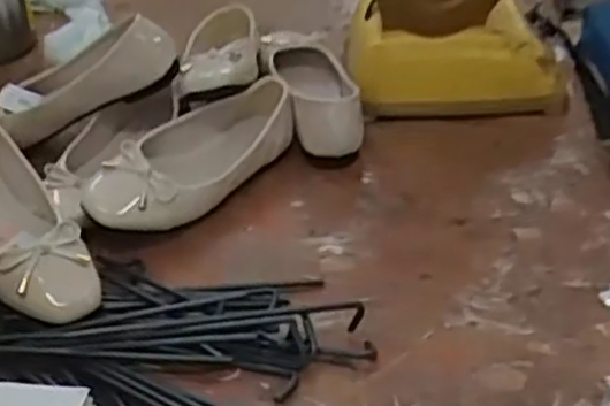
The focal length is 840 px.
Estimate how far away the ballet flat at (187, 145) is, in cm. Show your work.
Edges: (85, 213), (292, 103)
Actual span ≈ 21.5 cm
Apparent span = √((292 − 85)² + (213 − 103)²) = 234 px
Depth = focal length × actual span / apparent span = 840 × 21.5 / 234 = 77.2 cm
